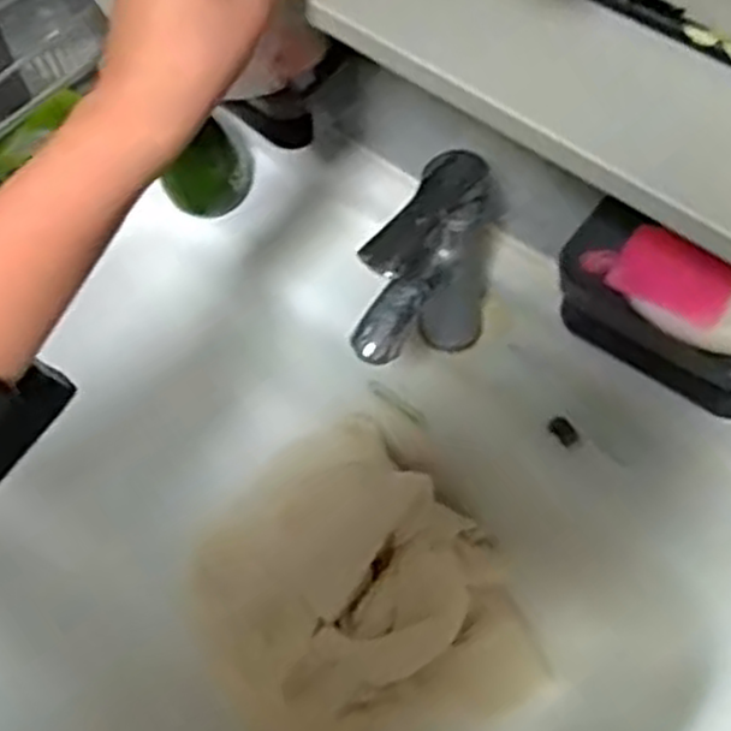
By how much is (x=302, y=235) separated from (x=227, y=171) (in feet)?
0.26

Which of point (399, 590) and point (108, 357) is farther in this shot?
point (108, 357)

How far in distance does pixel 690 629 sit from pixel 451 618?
165 millimetres

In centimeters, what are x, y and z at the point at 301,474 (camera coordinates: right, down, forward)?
(-4.8, 8.1, 68.7)

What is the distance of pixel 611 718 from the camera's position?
616 millimetres

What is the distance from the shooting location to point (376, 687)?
0.67 meters

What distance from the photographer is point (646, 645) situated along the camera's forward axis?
2.065 ft

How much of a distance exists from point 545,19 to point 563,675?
456mm

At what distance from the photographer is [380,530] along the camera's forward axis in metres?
0.67

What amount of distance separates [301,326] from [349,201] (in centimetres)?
10.7

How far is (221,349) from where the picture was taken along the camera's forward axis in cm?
79.9

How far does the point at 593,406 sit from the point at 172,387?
369mm

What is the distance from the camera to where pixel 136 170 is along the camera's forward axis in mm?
367

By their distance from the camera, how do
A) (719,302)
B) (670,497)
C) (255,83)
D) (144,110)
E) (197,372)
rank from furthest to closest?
(197,372), (670,497), (255,83), (719,302), (144,110)

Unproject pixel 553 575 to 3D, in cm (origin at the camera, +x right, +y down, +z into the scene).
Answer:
(14.1, 15.6, 67.5)

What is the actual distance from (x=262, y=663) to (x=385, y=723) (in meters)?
0.10

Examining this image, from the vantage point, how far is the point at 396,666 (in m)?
0.67

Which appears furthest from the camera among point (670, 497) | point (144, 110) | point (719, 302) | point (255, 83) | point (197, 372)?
point (197, 372)

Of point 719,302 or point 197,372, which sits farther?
point 197,372

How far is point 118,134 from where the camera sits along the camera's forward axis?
14.21 inches

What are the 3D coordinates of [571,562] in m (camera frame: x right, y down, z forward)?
(0.153, 0.146, 0.671)

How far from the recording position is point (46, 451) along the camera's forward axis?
32.02 inches

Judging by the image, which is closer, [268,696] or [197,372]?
[268,696]
